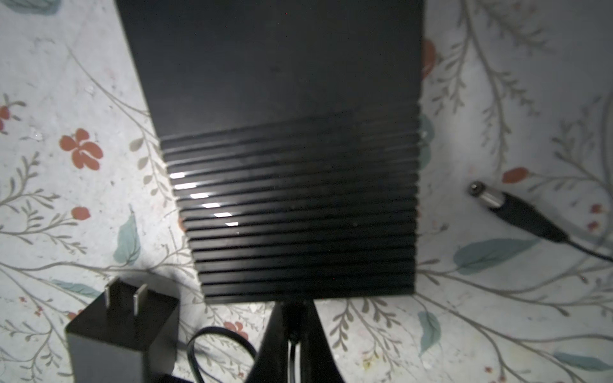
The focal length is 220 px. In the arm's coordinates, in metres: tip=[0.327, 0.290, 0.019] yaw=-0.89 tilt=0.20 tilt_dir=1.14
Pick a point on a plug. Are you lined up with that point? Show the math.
Plug: at (122, 334)
Going straight down, the gripper lands at: (294, 295)
Offset right in the image: about -0.069 m
Offset up in the image: about -0.004 m
Image right, in the arm's axes = (cos(yaw), sin(yaw)) = (cos(-0.89), sin(-0.89)) = (0.629, -0.777)
Image up, in the arm's axes = (-sin(yaw), cos(yaw)) = (0.777, 0.629)
Move = offset right * image right + offset up * image up = -0.069 * (0.629, -0.777) + (-0.004) * (0.777, 0.629) = (-0.047, 0.051) m
New position = tip + move = (0.327, 0.290) + (-0.047, 0.051) = (0.280, 0.341) m
Length of the move = sqrt((-0.047)^2 + 0.051^2) = 0.069 m
Lined up (within 0.02 m)? 0.069 >= 0.02, so no
